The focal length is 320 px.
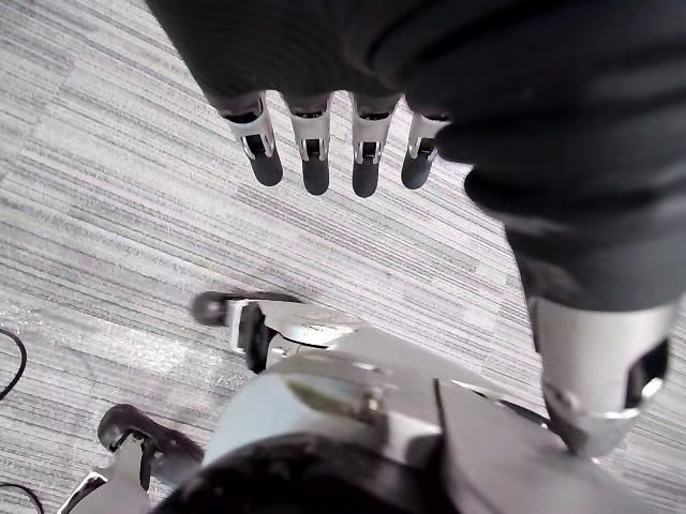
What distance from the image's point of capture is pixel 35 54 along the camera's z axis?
52.8cm

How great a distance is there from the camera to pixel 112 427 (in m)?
0.438

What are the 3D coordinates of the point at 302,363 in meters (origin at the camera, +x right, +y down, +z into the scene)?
(-0.024, 0.046, 0.155)

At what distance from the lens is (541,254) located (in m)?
0.073

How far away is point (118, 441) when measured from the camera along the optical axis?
42.8 centimetres

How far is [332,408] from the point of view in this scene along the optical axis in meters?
0.114

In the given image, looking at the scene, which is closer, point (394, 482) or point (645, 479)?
point (394, 482)

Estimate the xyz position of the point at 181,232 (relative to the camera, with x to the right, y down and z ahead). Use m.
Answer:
(-0.299, -0.059, 0.568)

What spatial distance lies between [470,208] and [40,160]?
2.582 ft

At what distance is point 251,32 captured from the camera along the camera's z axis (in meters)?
0.066

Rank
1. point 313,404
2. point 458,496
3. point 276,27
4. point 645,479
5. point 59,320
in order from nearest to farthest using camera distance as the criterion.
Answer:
point 276,27 < point 458,496 < point 313,404 < point 59,320 < point 645,479

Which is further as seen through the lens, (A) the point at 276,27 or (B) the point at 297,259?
(B) the point at 297,259

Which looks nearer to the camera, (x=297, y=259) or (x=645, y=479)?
(x=297, y=259)

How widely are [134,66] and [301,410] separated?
0.701m

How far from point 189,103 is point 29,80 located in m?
0.247

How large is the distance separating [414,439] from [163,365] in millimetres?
572

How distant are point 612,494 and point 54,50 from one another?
846 millimetres

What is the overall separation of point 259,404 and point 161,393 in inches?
21.04

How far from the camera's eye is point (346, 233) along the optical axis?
64.3cm

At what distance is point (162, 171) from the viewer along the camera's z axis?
566mm

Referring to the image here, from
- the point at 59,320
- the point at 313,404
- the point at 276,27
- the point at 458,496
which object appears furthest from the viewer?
the point at 59,320

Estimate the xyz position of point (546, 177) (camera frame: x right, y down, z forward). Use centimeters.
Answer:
(3.7, -1.7, 6.1)

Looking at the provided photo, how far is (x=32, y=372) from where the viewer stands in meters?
0.501
